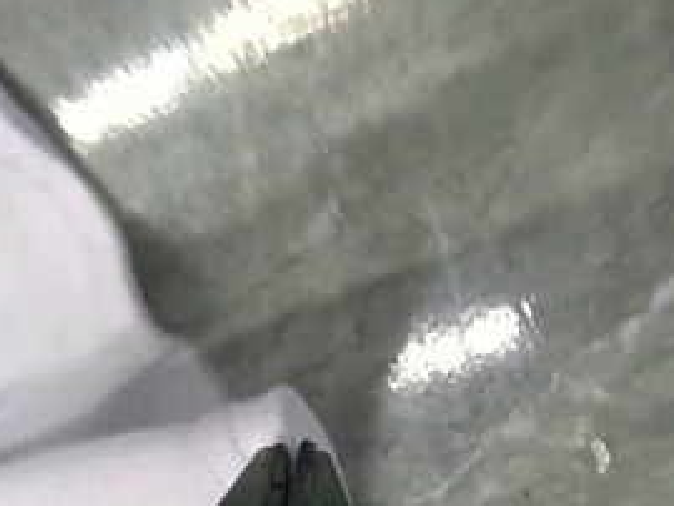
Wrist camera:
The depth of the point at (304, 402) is 247 mm.
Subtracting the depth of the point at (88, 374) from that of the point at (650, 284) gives -47 mm.
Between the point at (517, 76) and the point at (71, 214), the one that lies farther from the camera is the point at (71, 214).
